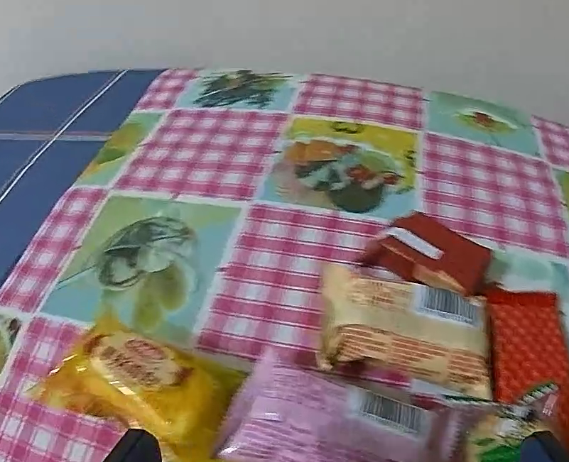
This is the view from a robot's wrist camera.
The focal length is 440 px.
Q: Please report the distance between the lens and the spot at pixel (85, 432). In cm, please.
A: 20.4
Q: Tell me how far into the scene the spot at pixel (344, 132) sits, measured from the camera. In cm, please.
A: 37.9
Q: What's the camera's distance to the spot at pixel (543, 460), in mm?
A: 80
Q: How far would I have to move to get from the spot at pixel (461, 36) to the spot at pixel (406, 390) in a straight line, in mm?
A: 363
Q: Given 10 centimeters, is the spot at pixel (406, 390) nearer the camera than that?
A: no
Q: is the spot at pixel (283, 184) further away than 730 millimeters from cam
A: no
